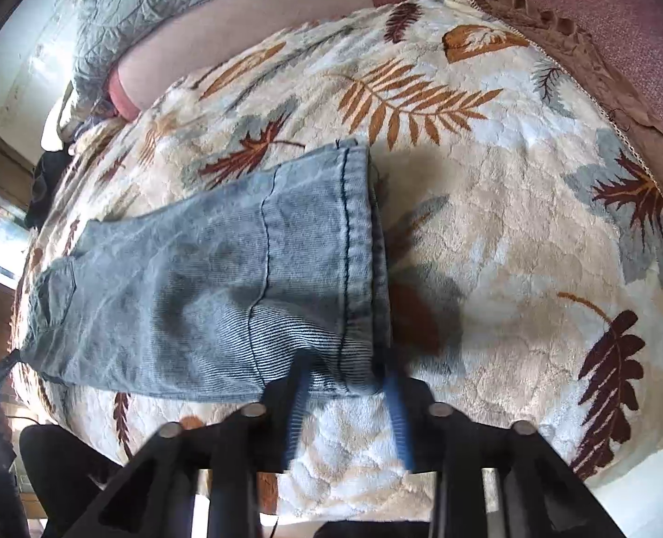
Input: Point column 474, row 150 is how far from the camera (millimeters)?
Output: 179 millimeters
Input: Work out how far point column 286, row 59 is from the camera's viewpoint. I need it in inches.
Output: 13.0 inches
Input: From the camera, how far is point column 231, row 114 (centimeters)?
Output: 30.6 centimeters
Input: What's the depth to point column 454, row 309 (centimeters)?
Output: 14.0 centimeters
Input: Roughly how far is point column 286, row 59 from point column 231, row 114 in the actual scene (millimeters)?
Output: 130 millimeters
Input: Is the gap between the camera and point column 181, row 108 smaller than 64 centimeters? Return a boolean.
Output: True
